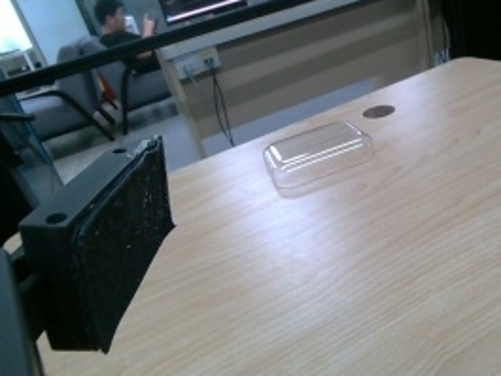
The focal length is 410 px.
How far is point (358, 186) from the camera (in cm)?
46.9
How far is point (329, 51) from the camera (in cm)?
160.0
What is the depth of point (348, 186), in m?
0.47
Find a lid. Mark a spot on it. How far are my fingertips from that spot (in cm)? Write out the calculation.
Where the fingertips would meet: at (333, 176), depth ≈ 11.4 cm
Lid: at (320, 153), depth ≈ 56.0 cm
Forward = object depth - fingertip depth = 56.0 - 11.4 = 44.6 cm
Right of the fingertips ≈ 2.0 cm
Down from the fingertips ≈ -0.2 cm
Distance = sqrt(forward^2 + right^2 + down^2) = sqrt(44.6^2 + 2.0^2 + (-0.2)^2) = 44.6 cm
